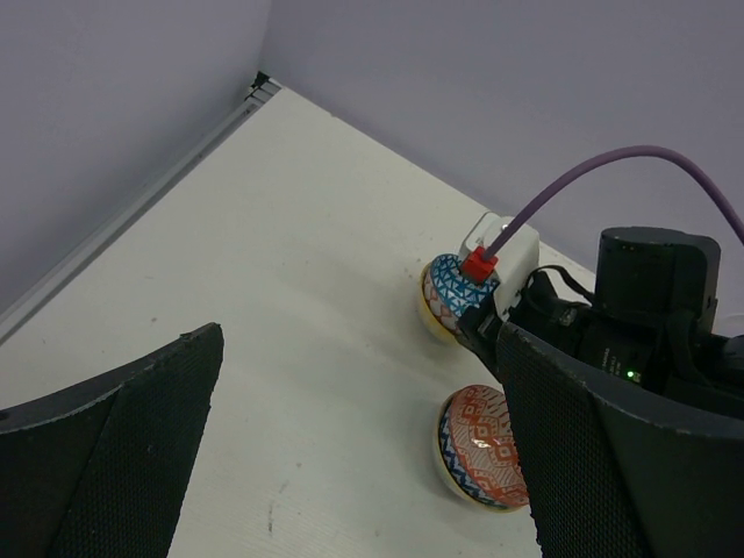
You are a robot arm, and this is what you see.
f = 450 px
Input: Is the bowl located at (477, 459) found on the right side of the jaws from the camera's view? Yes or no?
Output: yes
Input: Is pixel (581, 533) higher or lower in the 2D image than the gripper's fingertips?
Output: lower
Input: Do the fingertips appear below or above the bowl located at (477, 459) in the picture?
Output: above
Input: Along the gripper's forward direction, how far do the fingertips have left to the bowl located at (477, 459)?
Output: roughly 2.7 inches
